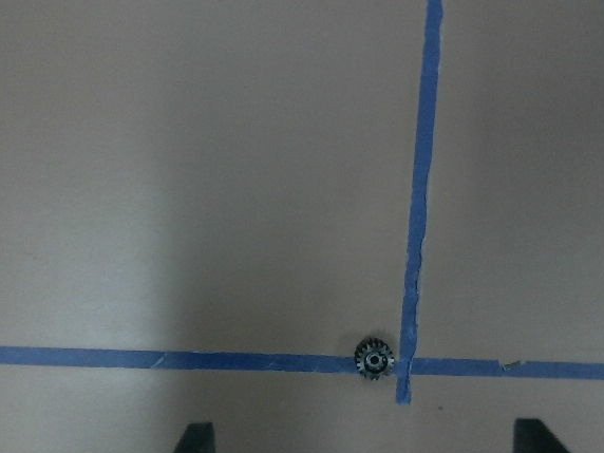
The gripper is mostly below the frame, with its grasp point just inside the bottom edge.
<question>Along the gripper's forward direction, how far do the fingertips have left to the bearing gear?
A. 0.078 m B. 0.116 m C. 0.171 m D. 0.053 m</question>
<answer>B</answer>
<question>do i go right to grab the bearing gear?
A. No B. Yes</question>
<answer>B</answer>
